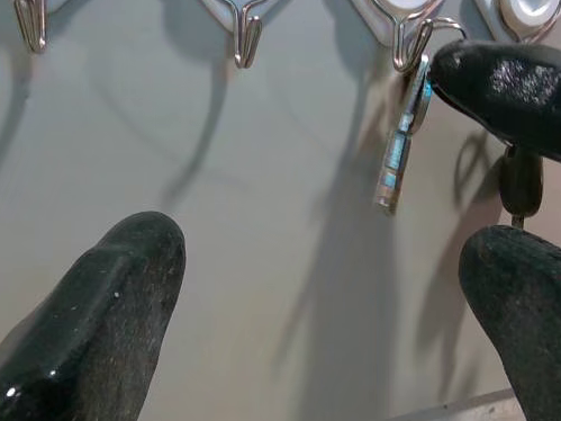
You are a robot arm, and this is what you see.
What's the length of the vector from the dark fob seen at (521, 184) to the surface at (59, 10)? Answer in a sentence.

The distance from the dark fob seen at (521, 184) to the surface at (59, 10) is 178 millimeters.

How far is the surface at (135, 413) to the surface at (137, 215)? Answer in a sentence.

Measured point to point, the surface at (135, 413) and the surface at (137, 215) are 38 millimeters apart.

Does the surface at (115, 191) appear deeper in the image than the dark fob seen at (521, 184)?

no

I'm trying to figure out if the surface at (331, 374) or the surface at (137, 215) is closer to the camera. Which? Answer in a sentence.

Looking at the surface at (331, 374) and the surface at (137, 215), the camera sits closer to the surface at (137, 215).

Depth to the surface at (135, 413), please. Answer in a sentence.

In this image, the depth of the surface at (135, 413) is roughly 78 millimeters.

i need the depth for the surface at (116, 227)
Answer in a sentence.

The estimated depth of the surface at (116, 227) from the camera is 91 millimeters.

